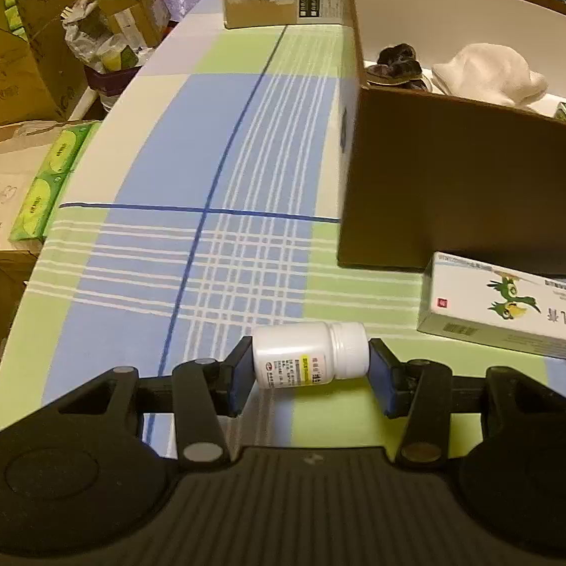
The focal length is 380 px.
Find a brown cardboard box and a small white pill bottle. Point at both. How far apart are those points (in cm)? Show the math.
Brown cardboard box: pixel (137, 14), depth ≈ 69.8 cm
Small white pill bottle: pixel (313, 351), depth ≈ 14.1 cm
Difference in the image plane ≈ 75.5 cm
Depth difference = 69.8 − 14.1 = 55.7 cm
Straight-line distance = √(difference in the image plane² + depth difference²) = √(75.5² + 55.7²) = 93.8 cm
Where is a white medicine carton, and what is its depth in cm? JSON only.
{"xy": [474, 301], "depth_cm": 18.3}
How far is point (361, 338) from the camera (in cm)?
14.6
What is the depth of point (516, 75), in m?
0.27
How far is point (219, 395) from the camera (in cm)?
10.0
